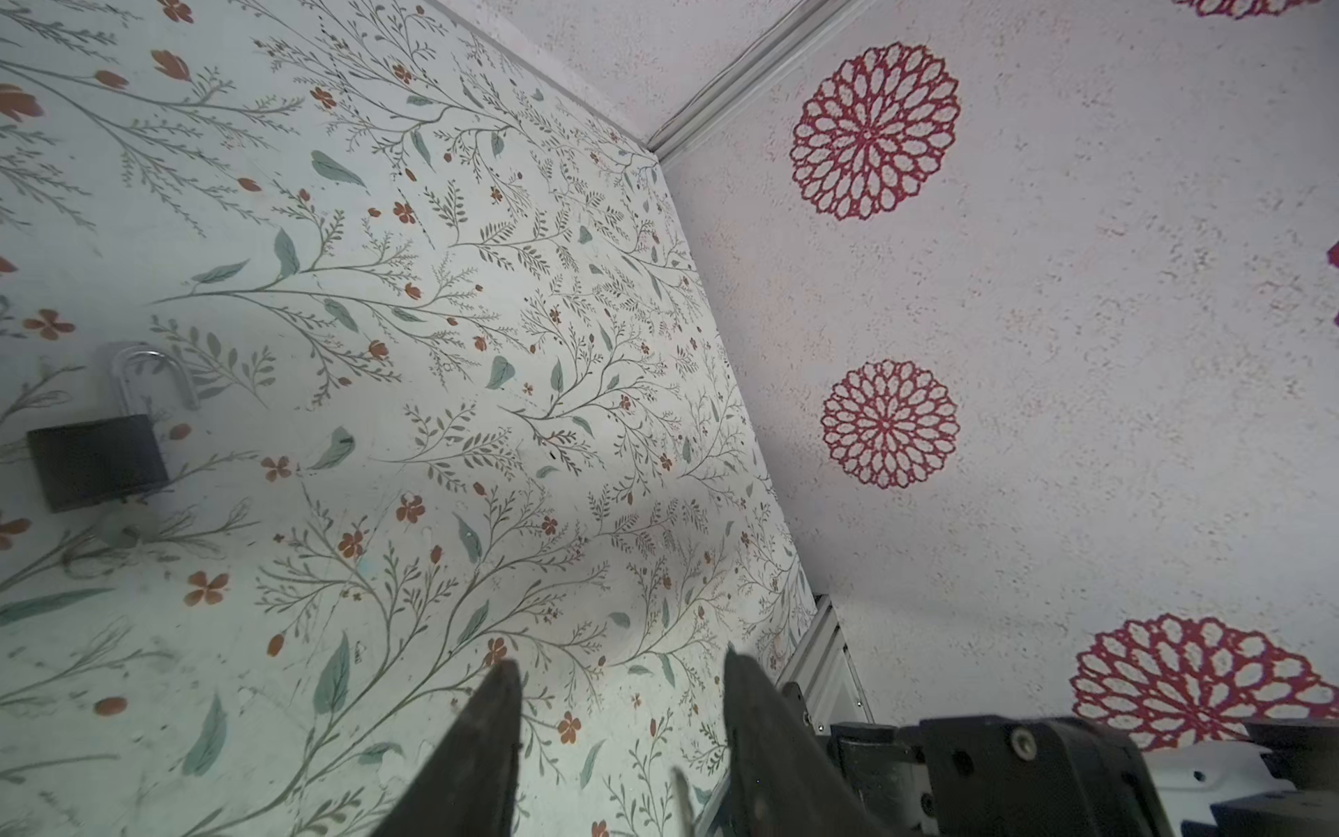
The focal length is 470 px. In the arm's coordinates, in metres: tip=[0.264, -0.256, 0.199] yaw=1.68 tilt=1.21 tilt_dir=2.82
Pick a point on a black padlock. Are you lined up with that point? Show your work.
Black padlock: at (102, 448)
Spot straight below the gripper: (292, 707)
Offset right in the picture ≈ -0.095 m
Offset up in the picture ≈ 0.079 m
Picture right, in the arm's axes = (cos(yaw), sin(yaw)) = (cos(1.68), sin(1.68)) = (-0.109, 0.994)
Picture up, in the arm's axes = (-sin(yaw), cos(yaw)) = (-0.994, -0.109)
Move = offset right × picture right + offset up × picture up = -0.095 × (-0.109, 0.994) + 0.079 × (-0.994, -0.109) = (-0.068, -0.103) m
Goal = tip + move = (0.264, -0.256) + (-0.068, -0.103) = (0.196, -0.359) m
Distance to move = √((-0.068)² + (-0.103)²) = 0.123 m
Lined up (within 0.02 m)? 0.123 ≥ 0.02, so no
